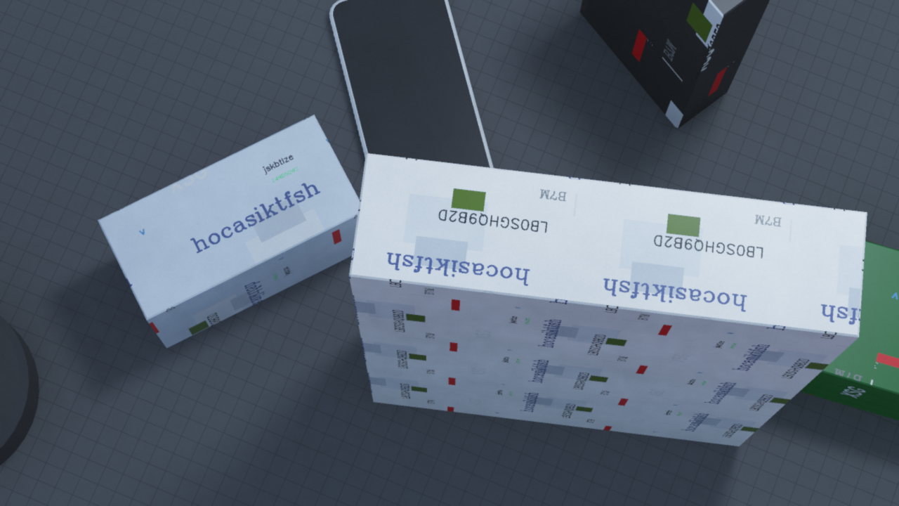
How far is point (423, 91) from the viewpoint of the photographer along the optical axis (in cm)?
106.2

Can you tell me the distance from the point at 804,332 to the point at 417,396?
30.6 centimetres

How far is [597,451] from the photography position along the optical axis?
3.340 ft

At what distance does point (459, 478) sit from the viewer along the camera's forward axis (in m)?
1.014

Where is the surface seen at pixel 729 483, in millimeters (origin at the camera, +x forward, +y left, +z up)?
(1014, -156, -128)

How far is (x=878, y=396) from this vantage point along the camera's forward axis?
38.71 inches

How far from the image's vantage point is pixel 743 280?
0.735 m

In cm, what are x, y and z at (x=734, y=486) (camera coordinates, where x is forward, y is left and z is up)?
(101.4, -15.8, -13.0)

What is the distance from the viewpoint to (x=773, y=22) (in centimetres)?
108.3

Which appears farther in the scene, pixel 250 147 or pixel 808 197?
pixel 808 197

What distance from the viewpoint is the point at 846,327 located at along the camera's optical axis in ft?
2.397

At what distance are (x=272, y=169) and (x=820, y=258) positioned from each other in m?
0.347

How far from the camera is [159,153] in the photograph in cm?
105.9

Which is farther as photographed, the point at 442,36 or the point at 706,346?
the point at 442,36

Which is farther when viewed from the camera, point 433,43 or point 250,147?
point 433,43

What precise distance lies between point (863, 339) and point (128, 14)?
0.464 meters

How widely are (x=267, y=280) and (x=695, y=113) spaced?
268mm
